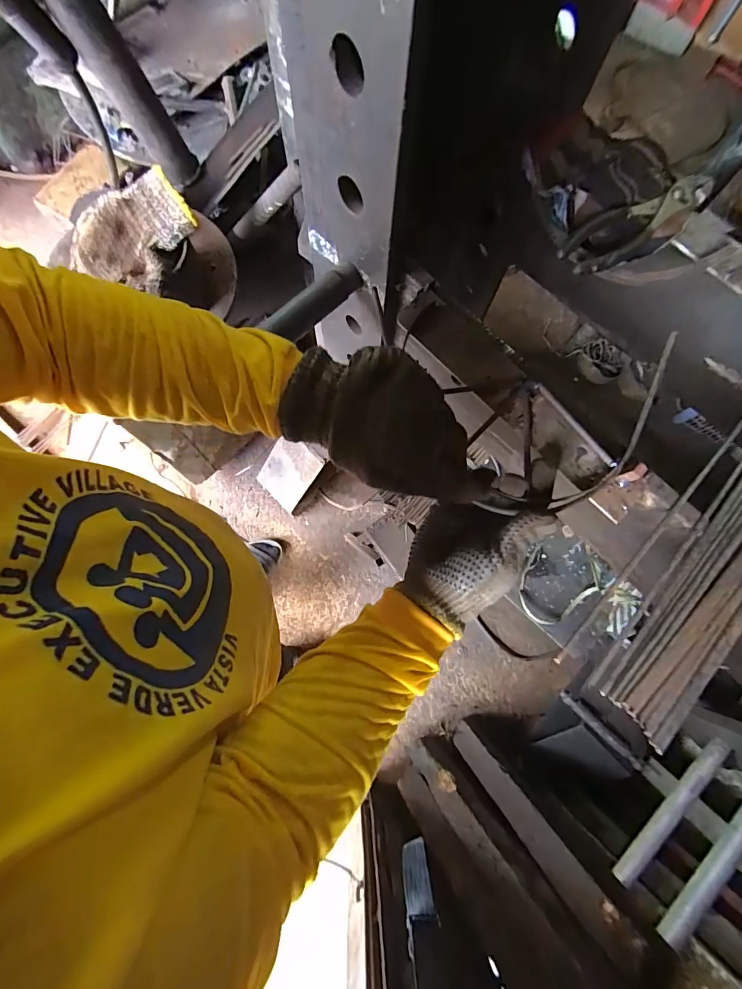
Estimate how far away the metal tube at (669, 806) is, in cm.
61.1
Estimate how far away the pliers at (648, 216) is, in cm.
42.1
